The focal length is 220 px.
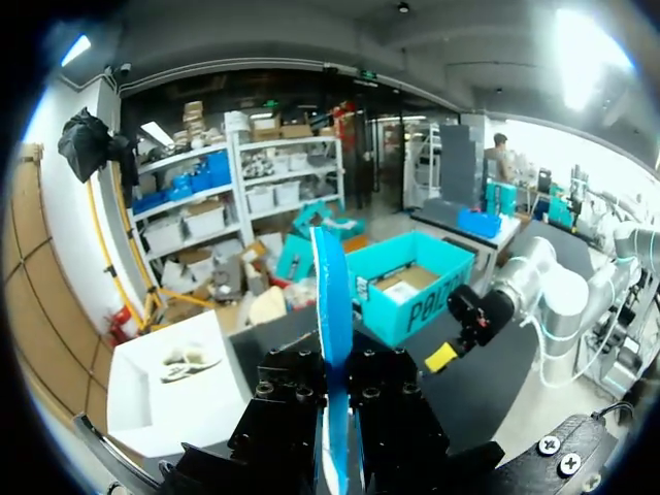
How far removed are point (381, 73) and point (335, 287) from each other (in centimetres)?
393.8

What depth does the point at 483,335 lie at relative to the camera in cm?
25.0

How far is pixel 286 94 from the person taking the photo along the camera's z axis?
2.512 meters

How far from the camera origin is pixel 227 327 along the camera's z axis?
152.6cm

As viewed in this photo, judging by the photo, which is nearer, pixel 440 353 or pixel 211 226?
pixel 440 353

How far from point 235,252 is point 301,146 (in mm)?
1437

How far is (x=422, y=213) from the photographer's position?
1667 millimetres

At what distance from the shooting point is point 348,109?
7.685 feet

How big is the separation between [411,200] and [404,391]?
4.352m

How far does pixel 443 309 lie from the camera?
2.100 feet

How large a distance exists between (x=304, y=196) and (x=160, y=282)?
6.649 ft

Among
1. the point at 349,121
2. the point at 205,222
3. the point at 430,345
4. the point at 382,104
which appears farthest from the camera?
the point at 382,104

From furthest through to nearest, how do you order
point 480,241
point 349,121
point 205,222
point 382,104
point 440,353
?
point 382,104
point 349,121
point 205,222
point 480,241
point 440,353

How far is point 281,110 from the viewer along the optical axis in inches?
82.88

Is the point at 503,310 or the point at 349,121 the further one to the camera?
the point at 349,121

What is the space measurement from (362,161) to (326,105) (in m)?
0.928

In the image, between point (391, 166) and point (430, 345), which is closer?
point (430, 345)

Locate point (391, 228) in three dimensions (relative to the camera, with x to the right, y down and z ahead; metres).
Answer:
(0.848, -0.385, 3.260)

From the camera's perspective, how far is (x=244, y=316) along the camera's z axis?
63.46 inches

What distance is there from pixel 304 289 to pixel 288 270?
21.8cm

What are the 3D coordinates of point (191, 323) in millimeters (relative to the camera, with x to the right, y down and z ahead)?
(-387, 186, 469)

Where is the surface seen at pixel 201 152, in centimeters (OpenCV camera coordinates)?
(-131.3, -99.3, 166.9)

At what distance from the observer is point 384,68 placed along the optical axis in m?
2.449
